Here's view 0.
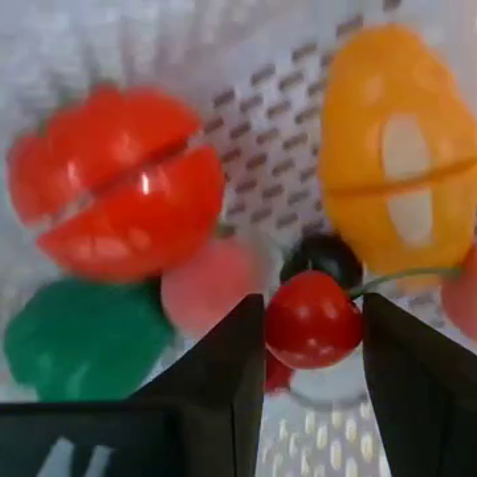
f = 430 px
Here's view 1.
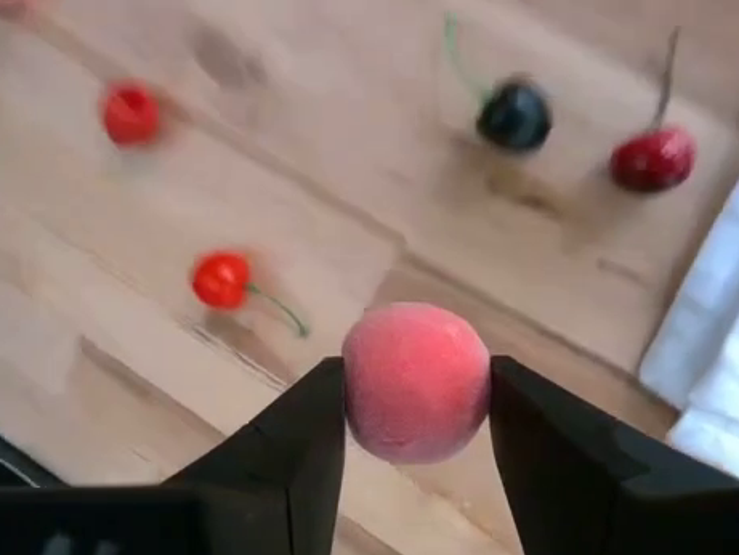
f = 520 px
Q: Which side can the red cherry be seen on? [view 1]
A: Left.
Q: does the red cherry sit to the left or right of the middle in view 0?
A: Right.
